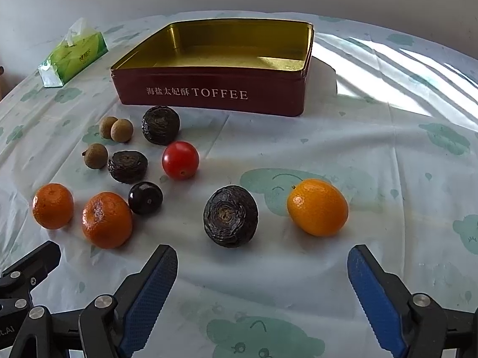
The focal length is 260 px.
Input: width of the small orange at pixel [319, 209]? Tell me briefly.
Output: About 4.0 centimetres across.
Input: Which one is farther, camera-wise: the dark fruit at pixel [230, 212] or the green tissue pack at pixel [83, 44]? Tell me briefly.
Output: The green tissue pack lies farther out.
